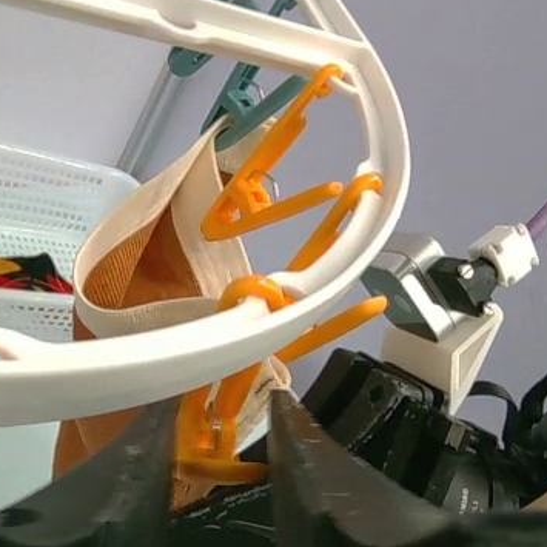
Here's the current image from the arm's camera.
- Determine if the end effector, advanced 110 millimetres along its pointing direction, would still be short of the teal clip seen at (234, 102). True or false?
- True
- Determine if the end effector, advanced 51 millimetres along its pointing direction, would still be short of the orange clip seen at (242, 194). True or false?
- True
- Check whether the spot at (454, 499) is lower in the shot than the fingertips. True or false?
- True
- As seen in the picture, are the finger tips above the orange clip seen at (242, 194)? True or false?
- False
